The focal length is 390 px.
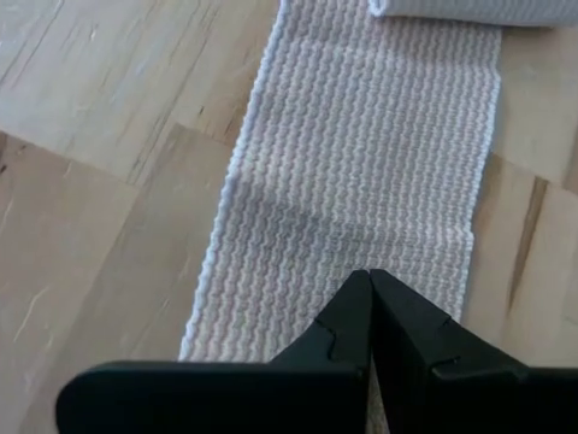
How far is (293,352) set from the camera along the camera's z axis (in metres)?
0.062

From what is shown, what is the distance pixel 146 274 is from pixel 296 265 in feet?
0.128

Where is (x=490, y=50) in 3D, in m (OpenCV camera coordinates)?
(0.070, -0.058, 0.128)

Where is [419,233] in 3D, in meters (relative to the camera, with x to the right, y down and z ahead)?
(0.039, 0.005, 0.113)

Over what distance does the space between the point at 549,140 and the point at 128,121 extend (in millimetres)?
135

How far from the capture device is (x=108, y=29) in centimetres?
11.4

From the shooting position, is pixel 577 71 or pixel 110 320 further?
pixel 577 71

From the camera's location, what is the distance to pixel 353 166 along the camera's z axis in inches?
4.48

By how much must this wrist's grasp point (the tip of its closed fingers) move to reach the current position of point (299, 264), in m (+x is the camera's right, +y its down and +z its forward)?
(-0.018, -0.007, 0.000)

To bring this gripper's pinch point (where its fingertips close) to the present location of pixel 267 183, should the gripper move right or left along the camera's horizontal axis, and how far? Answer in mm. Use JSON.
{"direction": "left", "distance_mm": 27}

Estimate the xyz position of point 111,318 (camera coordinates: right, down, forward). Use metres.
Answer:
(-0.044, 0.025, 0.102)

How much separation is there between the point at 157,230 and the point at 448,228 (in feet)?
0.274

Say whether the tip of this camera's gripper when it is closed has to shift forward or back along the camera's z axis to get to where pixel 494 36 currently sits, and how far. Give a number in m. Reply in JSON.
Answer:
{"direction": "forward", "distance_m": 0.021}

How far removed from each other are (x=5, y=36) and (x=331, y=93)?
8.8 centimetres

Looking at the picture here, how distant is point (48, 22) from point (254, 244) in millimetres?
82

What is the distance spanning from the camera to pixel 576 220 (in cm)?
12.3

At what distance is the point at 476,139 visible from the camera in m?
0.122

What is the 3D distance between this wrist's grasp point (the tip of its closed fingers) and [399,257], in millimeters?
14

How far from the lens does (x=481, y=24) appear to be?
129 millimetres

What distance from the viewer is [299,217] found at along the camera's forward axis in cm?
10.9

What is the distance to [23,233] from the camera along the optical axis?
0.337ft

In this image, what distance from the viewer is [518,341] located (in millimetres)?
114

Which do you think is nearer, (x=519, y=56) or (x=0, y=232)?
(x=0, y=232)

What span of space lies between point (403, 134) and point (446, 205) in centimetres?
2.6
